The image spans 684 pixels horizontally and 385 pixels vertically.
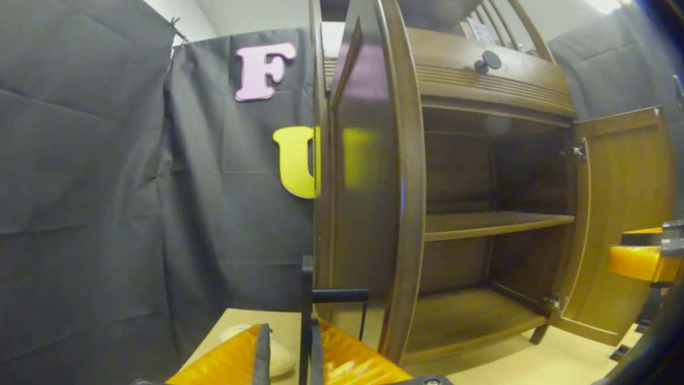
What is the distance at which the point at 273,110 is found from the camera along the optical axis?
3.728 feet

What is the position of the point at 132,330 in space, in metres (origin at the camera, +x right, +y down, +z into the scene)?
(-0.702, 0.584, 0.656)

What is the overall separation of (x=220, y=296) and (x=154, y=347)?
39.6 cm

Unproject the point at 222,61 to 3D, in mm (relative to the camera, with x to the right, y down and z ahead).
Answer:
(-566, -753, 1146)

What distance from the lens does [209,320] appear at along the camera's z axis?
98.4 centimetres

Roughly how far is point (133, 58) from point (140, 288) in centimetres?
107.8

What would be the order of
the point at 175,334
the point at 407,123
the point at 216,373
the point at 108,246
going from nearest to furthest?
the point at 216,373, the point at 407,123, the point at 108,246, the point at 175,334

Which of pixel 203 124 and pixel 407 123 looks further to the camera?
pixel 203 124

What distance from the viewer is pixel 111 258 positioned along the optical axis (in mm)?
651

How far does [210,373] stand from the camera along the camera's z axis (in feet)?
0.243

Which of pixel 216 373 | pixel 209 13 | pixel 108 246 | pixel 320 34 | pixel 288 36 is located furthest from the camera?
pixel 209 13

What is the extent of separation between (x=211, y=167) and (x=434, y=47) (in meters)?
0.992

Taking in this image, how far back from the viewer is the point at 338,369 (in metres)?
0.086

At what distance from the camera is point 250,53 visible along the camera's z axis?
3.809 feet

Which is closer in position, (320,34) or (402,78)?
(402,78)

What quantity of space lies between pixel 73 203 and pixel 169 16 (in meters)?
1.372

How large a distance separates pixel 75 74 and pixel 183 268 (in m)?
0.967

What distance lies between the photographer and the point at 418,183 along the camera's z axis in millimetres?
120

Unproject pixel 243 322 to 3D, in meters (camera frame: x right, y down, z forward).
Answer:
(-0.307, 0.504, 0.794)

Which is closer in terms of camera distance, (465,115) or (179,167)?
(465,115)

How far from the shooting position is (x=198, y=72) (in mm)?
1126

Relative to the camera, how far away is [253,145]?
1111 millimetres

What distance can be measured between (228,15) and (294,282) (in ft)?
9.483
